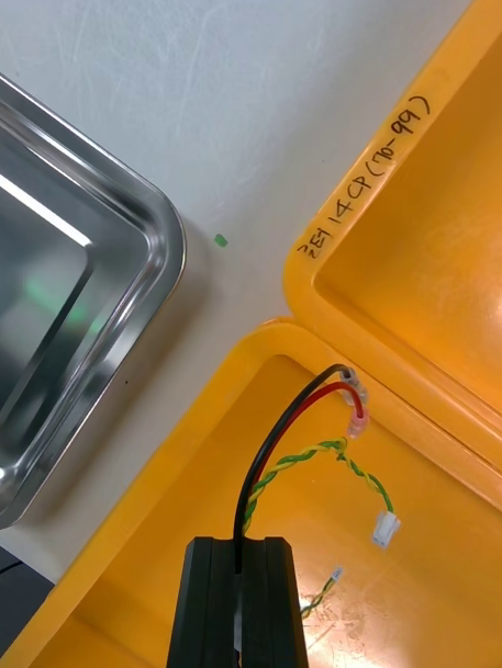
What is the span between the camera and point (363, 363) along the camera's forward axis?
0.20 m

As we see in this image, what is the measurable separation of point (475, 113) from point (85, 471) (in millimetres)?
328

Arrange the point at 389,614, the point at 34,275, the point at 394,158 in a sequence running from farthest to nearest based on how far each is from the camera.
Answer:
1. the point at 389,614
2. the point at 34,275
3. the point at 394,158

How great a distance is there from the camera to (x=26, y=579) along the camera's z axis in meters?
0.80

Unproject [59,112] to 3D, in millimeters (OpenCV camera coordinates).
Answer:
(-114, -132, 255)

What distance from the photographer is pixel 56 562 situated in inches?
12.59

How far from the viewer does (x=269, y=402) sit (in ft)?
0.90

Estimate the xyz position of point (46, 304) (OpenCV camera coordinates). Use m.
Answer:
(-0.133, -0.019, 0.278)

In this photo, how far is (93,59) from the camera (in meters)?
0.25

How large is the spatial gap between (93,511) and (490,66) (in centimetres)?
36.8

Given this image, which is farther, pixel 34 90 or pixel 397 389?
pixel 34 90

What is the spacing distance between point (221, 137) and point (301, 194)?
2.24 inches

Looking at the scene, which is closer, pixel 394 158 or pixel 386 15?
pixel 394 158

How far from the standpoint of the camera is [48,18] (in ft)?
0.80

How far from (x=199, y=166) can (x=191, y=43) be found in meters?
0.07

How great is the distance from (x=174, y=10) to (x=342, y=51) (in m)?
0.10

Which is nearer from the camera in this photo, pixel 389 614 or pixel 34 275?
pixel 34 275

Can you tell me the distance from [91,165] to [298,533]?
0.26 meters

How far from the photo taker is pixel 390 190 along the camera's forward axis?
0.801ft

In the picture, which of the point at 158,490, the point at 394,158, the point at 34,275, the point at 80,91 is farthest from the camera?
the point at 34,275

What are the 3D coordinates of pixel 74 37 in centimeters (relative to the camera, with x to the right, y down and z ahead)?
(-10.2, -17.0, 24.6)

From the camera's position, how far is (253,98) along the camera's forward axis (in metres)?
0.24

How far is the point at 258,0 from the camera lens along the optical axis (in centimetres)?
23.5
